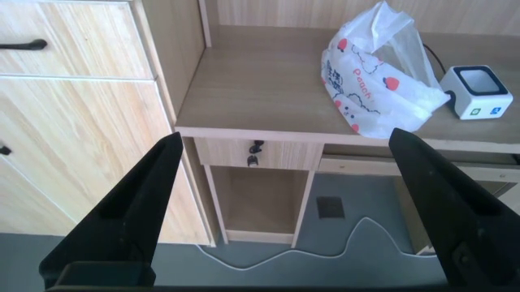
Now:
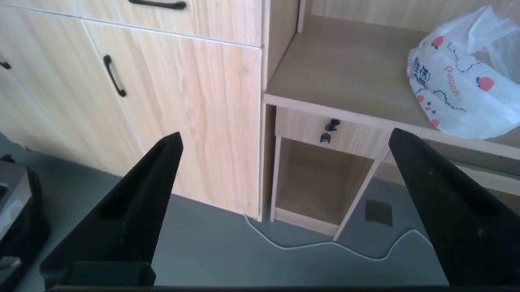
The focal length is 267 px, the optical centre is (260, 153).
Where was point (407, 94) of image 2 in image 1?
[325, 100]
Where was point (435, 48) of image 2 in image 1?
[341, 51]
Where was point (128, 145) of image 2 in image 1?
[37, 202]
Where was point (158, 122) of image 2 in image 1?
[63, 172]
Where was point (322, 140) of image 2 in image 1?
[249, 163]
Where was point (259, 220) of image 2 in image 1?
[213, 245]
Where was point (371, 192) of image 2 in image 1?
[319, 189]
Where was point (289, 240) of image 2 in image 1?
[247, 259]
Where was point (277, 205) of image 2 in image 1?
[227, 227]
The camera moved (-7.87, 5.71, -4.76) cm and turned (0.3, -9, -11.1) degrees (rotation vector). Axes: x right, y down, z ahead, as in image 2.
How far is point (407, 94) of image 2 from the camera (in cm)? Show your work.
Match in image 1: (325, 100)
Lens distortion: small
Corrected for the turn = (325, 100) rotated by (-0.3, 9, 11.1) degrees = (381, 117)
Shift in x = 381 - 407 = -26 px
Pixels from centre = 381 - 260 = 121 px
Depth = (focal length * move right - pixels from centre * move ahead) / shift = (267 * (-7.87) - 121 * (-4.76)) / (-26) = (-2101.29 - (-575.96)) / (-26) = -1525.33 / (-26) = 58.7 cm
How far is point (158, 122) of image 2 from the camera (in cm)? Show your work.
Match in image 1: (63, 172)
Lens distortion: small
Corrected for the turn = (63, 172) rotated by (-0.3, 9, 11.1) degrees = (121, 141)
Shift in x = 121 - 158 = -37 px
Pixels from centre = 121 - 260 = -139 px
Depth = (focal length * move right - pixels from centre * move ahead) / shift = (267 * (-7.87) - (-139) * (-4.76)) / (-37) = (-2101.29 - 661.64) / (-37) = -2762.93 / (-37) = 74.7 cm
